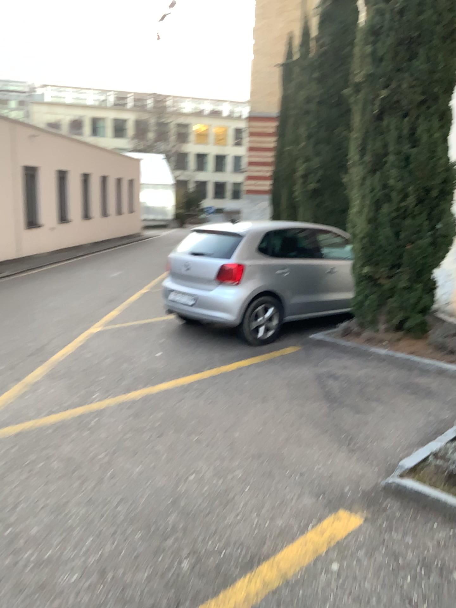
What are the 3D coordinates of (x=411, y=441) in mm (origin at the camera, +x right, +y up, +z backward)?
(1295, -1017, -3578)

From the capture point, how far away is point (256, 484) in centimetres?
300

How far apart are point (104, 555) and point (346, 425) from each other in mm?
2135

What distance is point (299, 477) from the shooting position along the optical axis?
3.08 m

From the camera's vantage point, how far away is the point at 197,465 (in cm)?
321

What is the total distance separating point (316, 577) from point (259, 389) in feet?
8.11

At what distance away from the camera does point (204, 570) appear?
225cm

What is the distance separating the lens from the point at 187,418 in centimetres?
395

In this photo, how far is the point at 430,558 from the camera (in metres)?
2.39

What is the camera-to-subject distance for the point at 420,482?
9.62ft

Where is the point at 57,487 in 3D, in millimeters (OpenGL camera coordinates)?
(-981, -1093, -2930)

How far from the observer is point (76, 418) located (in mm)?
3934

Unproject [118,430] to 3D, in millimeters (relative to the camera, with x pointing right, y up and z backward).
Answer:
(-791, -968, -3711)

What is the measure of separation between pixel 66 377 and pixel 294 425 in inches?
90.4

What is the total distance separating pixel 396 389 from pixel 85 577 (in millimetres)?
3381

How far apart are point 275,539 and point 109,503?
3.06ft

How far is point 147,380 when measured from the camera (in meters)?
4.89
